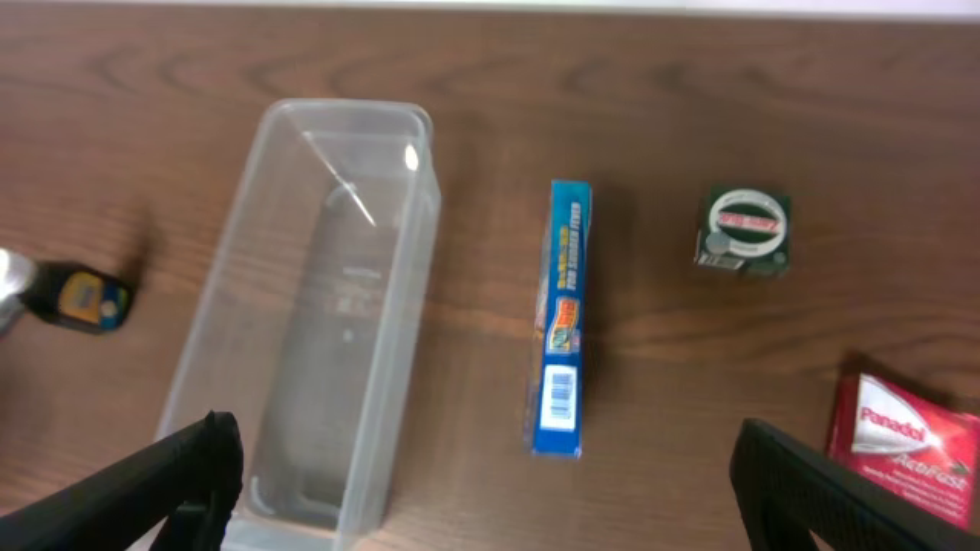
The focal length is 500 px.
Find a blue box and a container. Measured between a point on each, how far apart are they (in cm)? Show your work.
Blue box: pixel (556, 381), depth ≈ 28.2 cm
Container: pixel (303, 331), depth ≈ 42.0 cm
Offset across the image ≈ 19.4 cm
Depth offset = 42.0 − 28.2 = 13.8 cm
Total distance = √(offset across the image² + depth offset²) = √(19.4² + 13.8²) = 23.8 cm
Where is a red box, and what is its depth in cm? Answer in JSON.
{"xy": [904, 441], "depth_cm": 31.1}
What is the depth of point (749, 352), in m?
0.373
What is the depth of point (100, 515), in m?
0.062
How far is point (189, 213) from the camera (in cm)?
47.4
